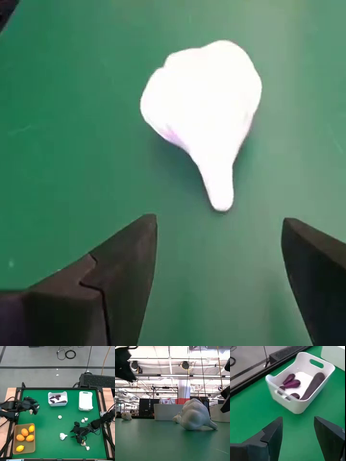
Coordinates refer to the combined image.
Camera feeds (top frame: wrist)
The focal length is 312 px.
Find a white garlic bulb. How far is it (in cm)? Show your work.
Position in the image: (207, 101)
Endpoints: (180, 147), (262, 83)
Size in the image = sqrt((262 - 180)^2 + (147 - 83)^2) = 104 px
Real size: about 5.1 cm
Distance from the camera = focal length * real size / size in the image = 312 * 5.1 / 104 = 15.3 cm
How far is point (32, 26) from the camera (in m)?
0.271
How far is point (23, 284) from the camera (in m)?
0.151
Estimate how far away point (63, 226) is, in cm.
16.4
